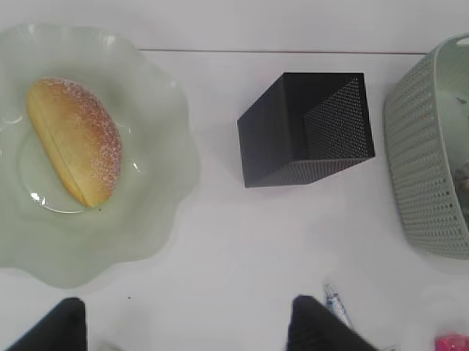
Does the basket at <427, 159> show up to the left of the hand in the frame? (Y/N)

N

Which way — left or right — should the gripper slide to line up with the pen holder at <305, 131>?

right

